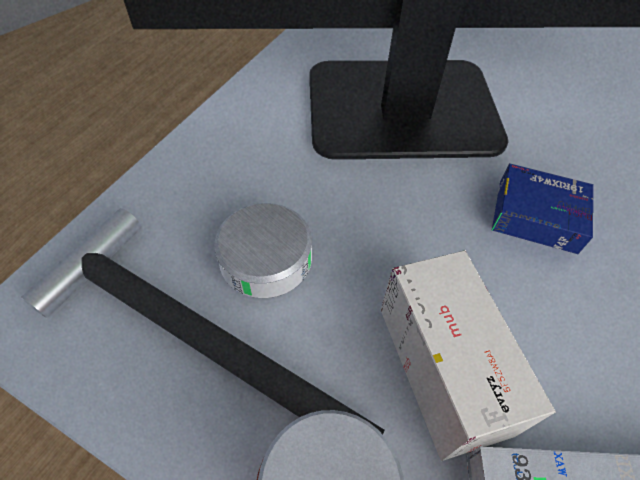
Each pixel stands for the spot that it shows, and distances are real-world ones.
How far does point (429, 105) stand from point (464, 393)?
1.097 feet

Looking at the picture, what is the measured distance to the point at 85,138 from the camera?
6.107 ft

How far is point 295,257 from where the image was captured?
1.276 feet

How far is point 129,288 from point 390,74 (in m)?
0.329

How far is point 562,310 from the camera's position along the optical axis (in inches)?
15.91

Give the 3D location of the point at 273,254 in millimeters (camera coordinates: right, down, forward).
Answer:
(-39, 12, 390)

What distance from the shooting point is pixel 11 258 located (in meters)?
1.531

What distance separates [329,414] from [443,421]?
12.9 centimetres

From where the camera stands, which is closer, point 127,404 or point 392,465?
point 392,465

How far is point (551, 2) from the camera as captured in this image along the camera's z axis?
0.450 m

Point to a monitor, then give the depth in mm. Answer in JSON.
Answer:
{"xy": [411, 70], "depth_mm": 476}

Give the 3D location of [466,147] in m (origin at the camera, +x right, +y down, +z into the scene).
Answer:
(0.160, -0.101, 0.504)

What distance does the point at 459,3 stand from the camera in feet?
1.377

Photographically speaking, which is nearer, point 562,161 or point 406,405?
point 406,405

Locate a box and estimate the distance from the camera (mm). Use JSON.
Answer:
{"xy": [460, 356], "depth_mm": 304}

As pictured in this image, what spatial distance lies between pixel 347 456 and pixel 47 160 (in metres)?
1.953

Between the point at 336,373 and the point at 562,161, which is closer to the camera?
the point at 336,373

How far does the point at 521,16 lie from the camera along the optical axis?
46.0cm

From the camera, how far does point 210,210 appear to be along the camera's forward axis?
18.13 inches
